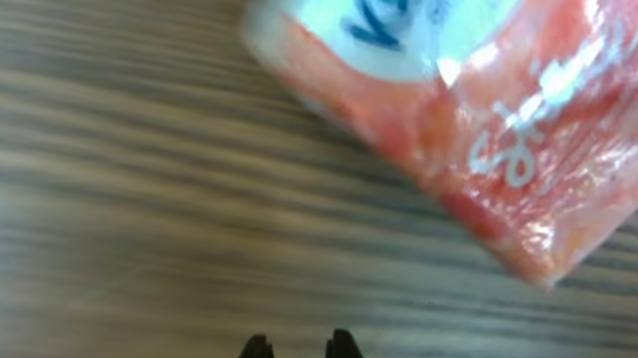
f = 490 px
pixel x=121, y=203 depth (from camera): 0.102 m.
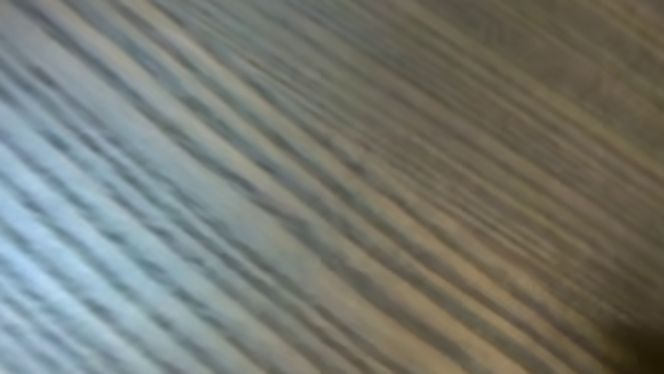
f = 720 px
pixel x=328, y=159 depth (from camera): 0.139 m.
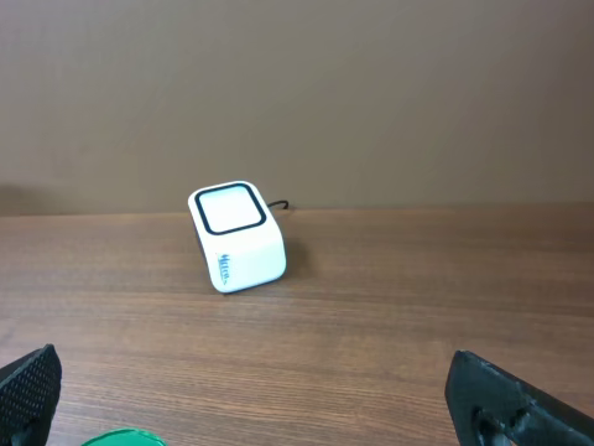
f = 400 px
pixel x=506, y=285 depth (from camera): 0.429 m.
